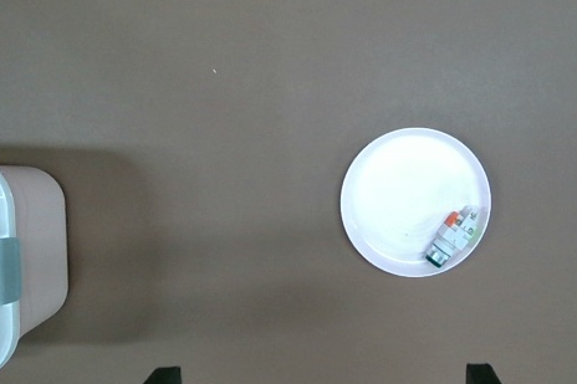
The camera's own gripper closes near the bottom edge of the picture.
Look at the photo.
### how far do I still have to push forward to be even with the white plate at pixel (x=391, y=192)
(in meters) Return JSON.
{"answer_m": 0.444}

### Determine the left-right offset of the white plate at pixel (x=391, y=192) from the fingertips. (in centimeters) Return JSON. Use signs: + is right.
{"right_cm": 5.9}

